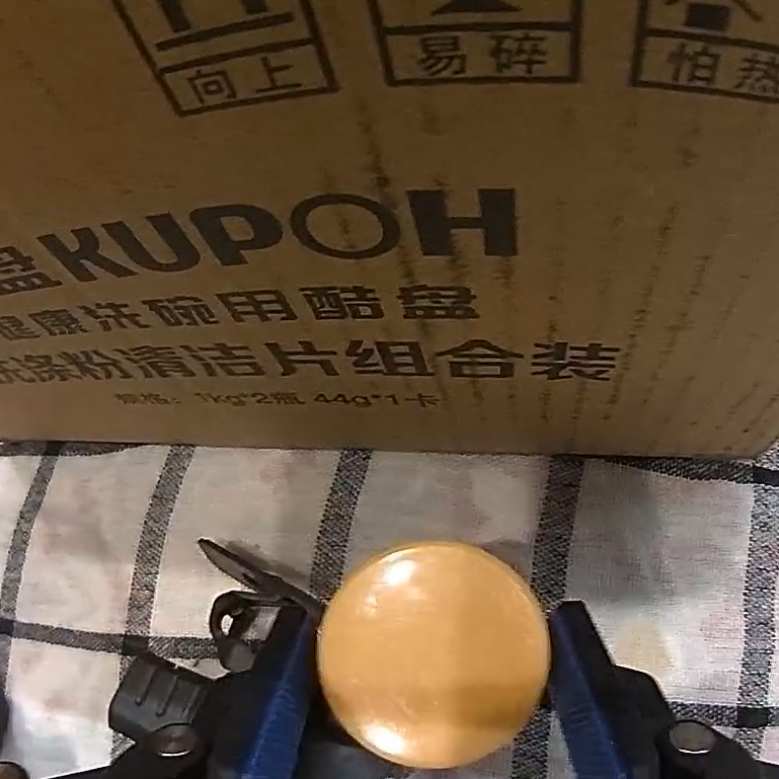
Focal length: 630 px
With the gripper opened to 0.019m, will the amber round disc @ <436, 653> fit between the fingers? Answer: no
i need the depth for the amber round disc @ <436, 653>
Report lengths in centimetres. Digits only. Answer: 10
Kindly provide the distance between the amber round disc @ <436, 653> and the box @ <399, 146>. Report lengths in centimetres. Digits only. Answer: 8
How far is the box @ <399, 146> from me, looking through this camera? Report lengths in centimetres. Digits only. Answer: 6
